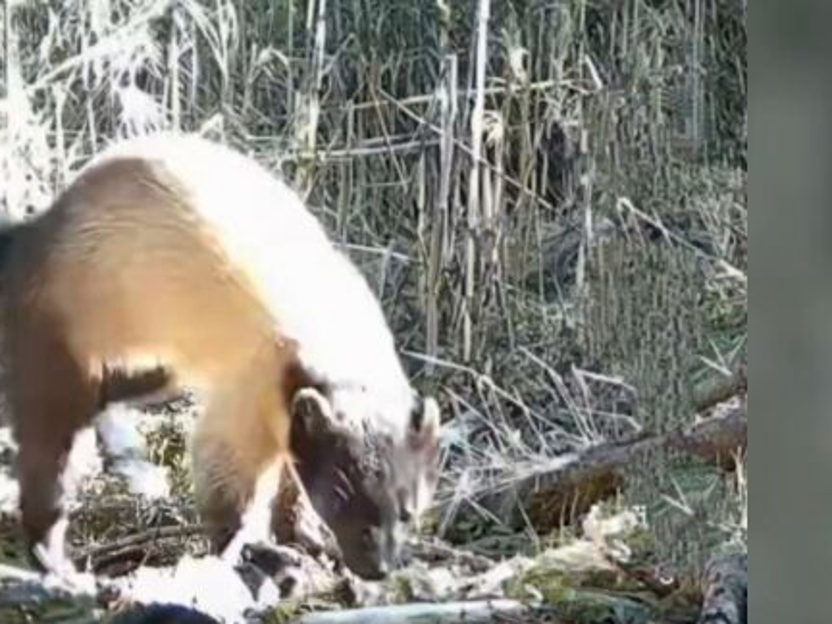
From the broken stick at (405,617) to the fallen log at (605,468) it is 0.6 ft.
